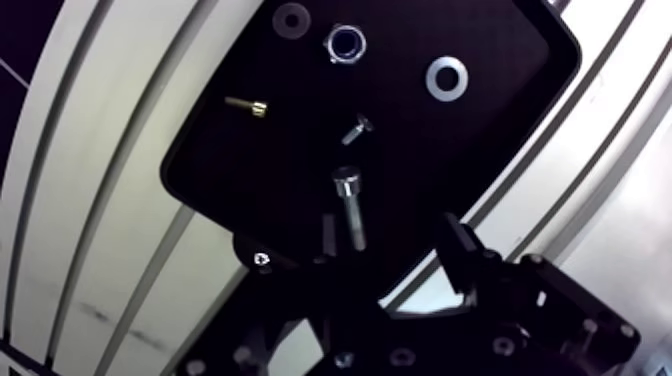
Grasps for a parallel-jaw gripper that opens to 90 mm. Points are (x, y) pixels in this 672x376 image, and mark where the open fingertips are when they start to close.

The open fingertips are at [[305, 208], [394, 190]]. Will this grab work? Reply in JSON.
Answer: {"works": true}

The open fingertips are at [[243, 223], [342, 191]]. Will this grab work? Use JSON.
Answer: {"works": false, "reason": "finger_hits_object"}

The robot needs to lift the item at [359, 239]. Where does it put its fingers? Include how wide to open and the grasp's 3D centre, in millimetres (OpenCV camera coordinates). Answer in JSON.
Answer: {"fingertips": [[317, 210], [382, 200]], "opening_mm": 35, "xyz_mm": [15, 7, 208]}

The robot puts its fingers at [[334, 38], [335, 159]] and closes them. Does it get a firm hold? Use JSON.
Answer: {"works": false, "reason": "finger_hits_object"}

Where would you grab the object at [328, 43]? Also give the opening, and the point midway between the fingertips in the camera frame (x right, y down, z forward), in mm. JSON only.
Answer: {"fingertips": [[334, 84], [352, 4]], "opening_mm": 41, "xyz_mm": [10, -70, 174]}

